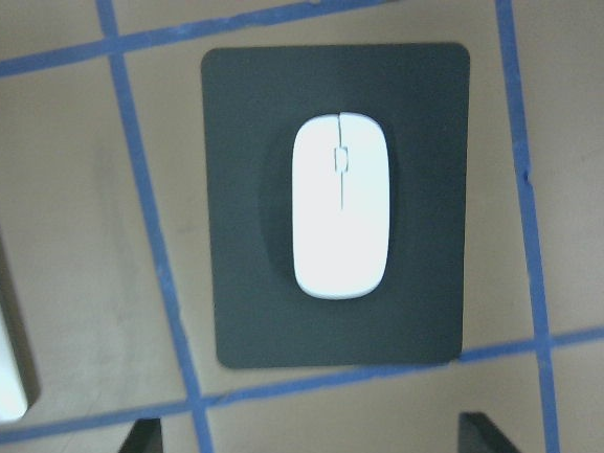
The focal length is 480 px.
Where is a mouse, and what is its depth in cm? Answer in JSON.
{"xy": [339, 151], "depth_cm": 28.3}
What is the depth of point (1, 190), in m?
0.306
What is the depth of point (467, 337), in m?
0.325
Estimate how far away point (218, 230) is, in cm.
31.2
